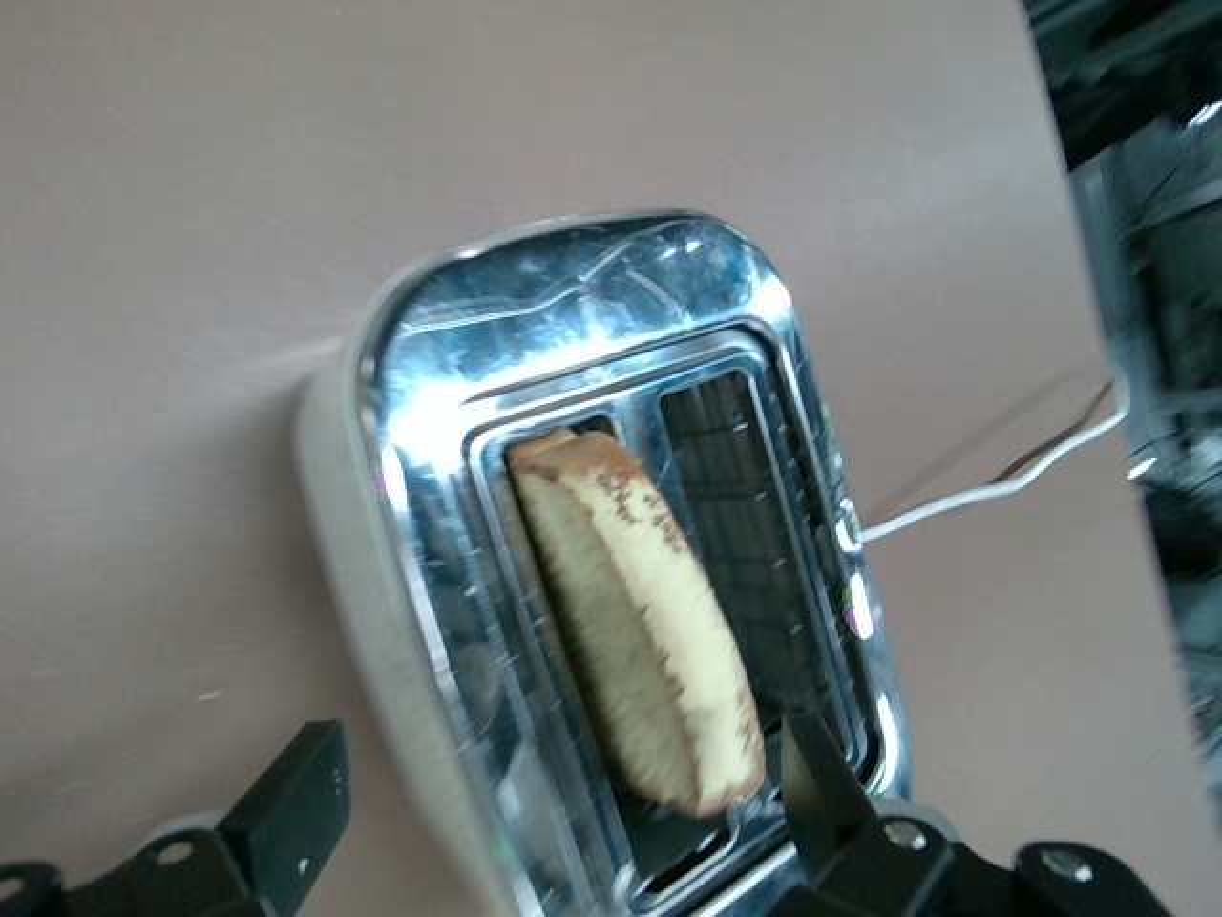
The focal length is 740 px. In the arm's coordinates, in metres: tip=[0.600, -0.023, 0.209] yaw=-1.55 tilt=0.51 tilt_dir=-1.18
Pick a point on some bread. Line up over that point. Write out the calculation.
Bread: pixel (638, 623)
Where the gripper would land: (510, 694)
Offset right in the picture ≈ 0.016 m
Offset up in the picture ≈ 0.023 m
Picture right, in the arm's axes = (cos(yaw), sin(yaw)) = (cos(-1.55), sin(-1.55)) = (0.021, -1.000)
Picture up, in the arm's axes = (-sin(yaw), cos(yaw)) = (1.000, 0.021)
Move = offset right × picture right + offset up × picture up = 0.016 × (0.021, -1.000) + 0.023 × (1.000, 0.021) = (0.023, -0.016) m
Goal = tip + move = (0.600, -0.023) + (0.023, -0.016) = (0.623, -0.039) m
Distance to move = √(0.023² + (-0.016)²) = 0.028 m
Already lined up (within 0.02 m)? 0.028 ≥ 0.02, so no
